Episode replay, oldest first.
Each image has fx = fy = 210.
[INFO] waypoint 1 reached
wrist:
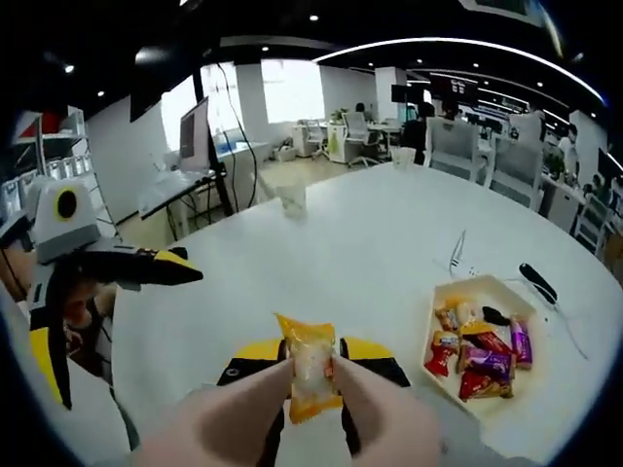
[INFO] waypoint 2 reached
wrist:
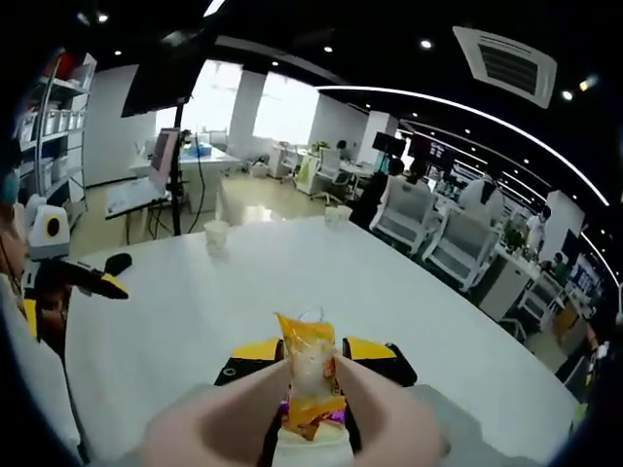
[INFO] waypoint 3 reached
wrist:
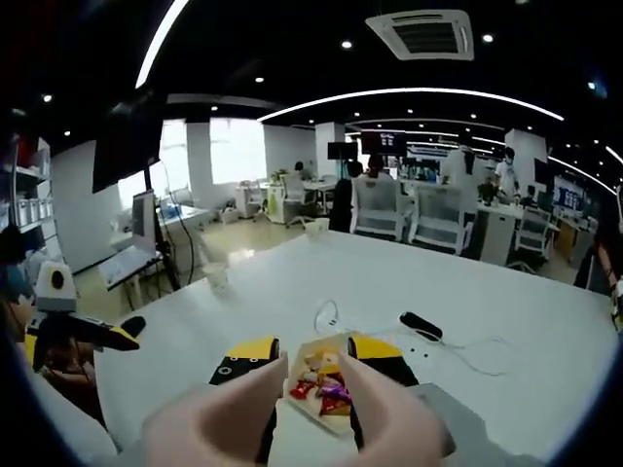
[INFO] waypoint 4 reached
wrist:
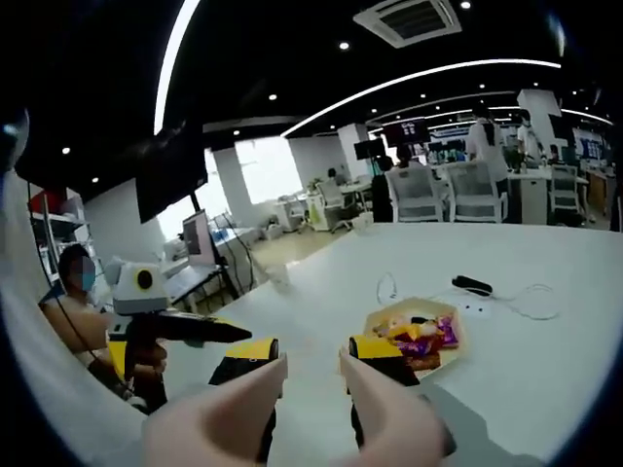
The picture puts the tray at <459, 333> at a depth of 28.2 centimeters.
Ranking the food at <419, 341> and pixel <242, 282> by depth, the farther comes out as pixel <242, 282>.
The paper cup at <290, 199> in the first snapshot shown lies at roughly 46.1 centimeters from the camera.
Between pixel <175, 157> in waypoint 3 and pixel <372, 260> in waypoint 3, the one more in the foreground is pixel <372, 260> in waypoint 3.
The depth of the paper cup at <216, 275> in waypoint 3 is 56.2 centimeters.
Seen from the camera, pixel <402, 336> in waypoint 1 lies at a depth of 21.6 centimeters.
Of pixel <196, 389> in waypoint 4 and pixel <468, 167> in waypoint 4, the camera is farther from pixel <468, 167> in waypoint 4.
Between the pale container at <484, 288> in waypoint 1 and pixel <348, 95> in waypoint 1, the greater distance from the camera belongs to pixel <348, 95> in waypoint 1.
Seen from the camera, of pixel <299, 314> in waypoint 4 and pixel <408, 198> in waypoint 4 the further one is pixel <408, 198> in waypoint 4.
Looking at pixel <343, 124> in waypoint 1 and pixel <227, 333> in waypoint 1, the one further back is pixel <343, 124> in waypoint 1.
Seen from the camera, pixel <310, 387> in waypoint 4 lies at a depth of 29.9 centimeters.
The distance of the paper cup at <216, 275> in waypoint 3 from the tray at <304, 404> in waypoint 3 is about 44.2 centimeters.
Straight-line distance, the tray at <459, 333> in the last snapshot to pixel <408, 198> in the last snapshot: 170.5 centimeters.
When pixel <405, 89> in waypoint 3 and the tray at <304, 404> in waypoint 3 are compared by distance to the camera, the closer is the tray at <304, 404> in waypoint 3.
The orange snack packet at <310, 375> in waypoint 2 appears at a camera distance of 9.9 centimeters.
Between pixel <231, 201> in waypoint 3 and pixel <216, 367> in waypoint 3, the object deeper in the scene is pixel <231, 201> in waypoint 3.
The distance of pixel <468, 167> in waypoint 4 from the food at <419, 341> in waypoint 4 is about 152.7 centimeters.
